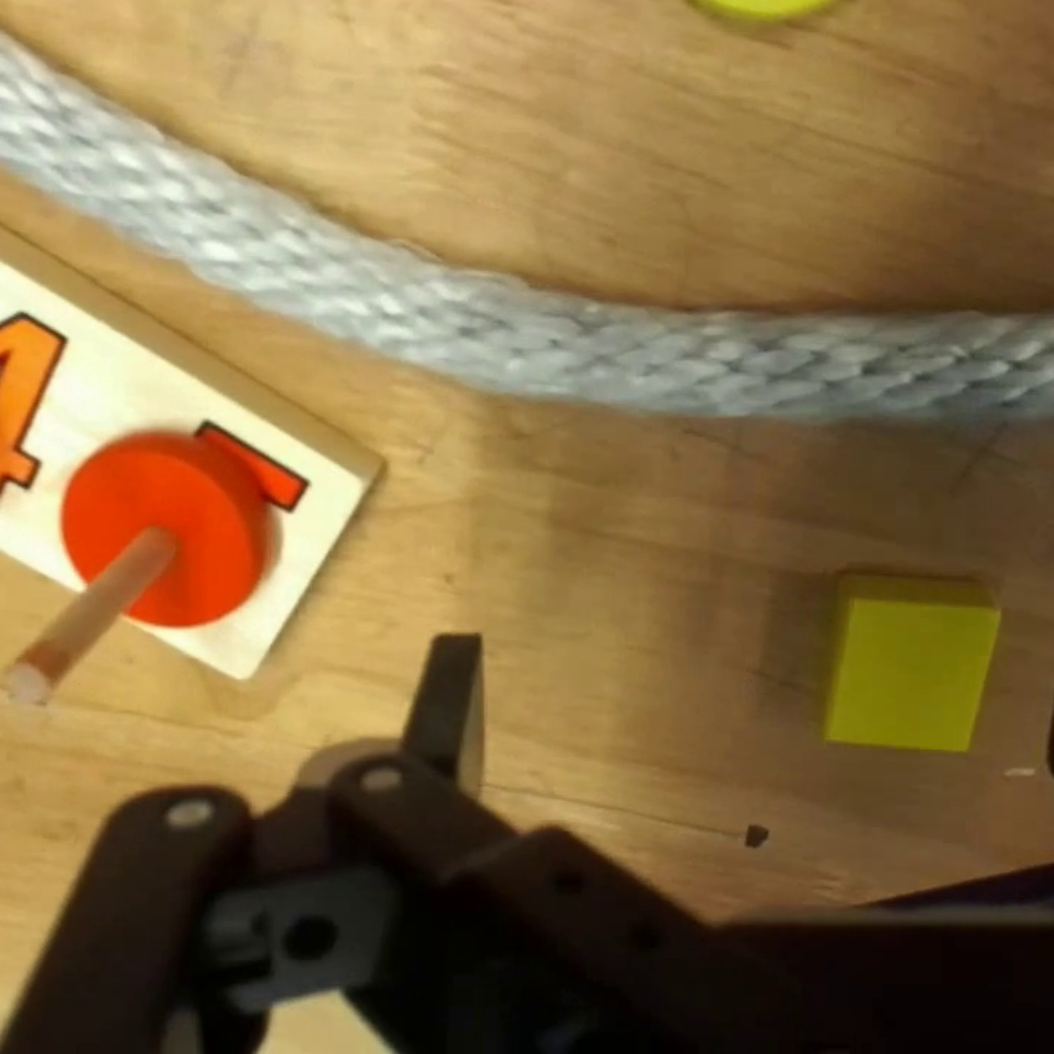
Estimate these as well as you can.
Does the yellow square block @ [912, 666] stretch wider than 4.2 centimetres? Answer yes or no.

No.

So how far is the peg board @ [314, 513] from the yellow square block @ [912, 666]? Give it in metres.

0.111 metres.

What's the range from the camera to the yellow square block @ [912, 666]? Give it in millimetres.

194 millimetres.

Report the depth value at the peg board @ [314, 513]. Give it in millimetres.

192 millimetres.

